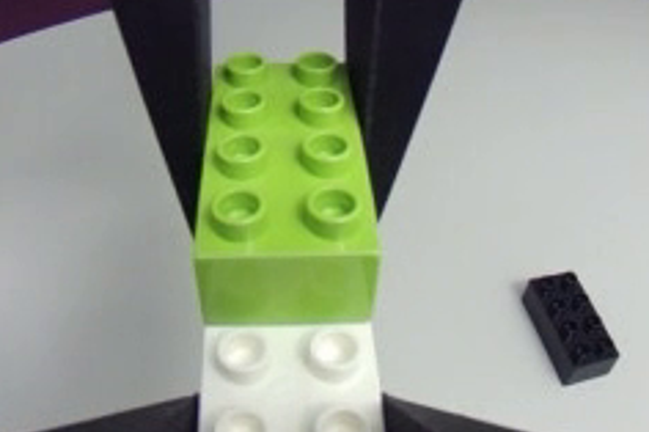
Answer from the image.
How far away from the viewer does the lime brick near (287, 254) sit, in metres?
Approximately 0.104 metres
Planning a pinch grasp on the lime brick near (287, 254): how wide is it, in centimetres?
Approximately 3.1 centimetres
